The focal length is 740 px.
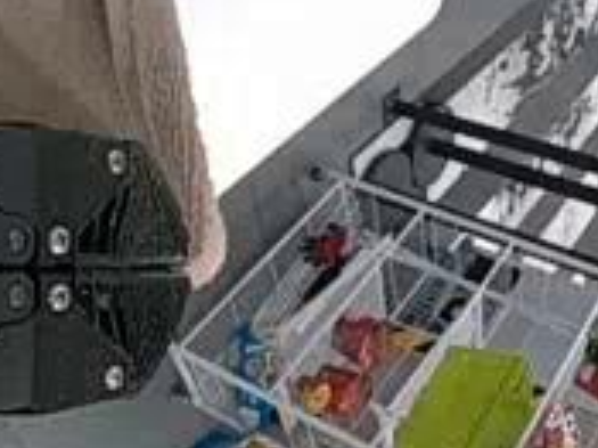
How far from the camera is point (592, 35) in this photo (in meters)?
3.750

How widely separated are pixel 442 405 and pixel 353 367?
0.836 ft

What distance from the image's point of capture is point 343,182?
2.185 m

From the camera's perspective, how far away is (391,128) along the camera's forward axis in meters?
2.475

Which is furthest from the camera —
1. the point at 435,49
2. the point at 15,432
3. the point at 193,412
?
the point at 435,49

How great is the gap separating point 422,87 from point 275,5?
1.976 m

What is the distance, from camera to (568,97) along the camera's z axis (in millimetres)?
3776

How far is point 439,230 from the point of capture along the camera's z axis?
287.8 cm

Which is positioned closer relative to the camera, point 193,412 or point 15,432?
point 15,432

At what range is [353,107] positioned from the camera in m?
2.264

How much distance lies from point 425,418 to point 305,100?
1.086 meters

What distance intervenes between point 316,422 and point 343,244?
66.8cm

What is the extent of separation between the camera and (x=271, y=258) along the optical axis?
79.65 inches

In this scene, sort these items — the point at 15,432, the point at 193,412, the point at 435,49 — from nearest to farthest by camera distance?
the point at 15,432
the point at 193,412
the point at 435,49

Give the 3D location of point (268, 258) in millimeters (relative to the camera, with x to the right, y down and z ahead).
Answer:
(-71, 93, 2019)

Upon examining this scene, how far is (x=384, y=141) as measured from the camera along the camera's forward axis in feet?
8.077

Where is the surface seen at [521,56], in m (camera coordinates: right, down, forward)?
(0.961, -0.725, 3.124)

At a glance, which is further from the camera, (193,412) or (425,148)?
(425,148)

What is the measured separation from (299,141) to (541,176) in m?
0.857

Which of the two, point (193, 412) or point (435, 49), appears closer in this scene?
point (193, 412)

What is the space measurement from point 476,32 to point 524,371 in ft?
5.062

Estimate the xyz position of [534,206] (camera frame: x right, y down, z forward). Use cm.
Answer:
(131.4, -9.8, 398.8)

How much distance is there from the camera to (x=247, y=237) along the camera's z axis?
206.7 cm
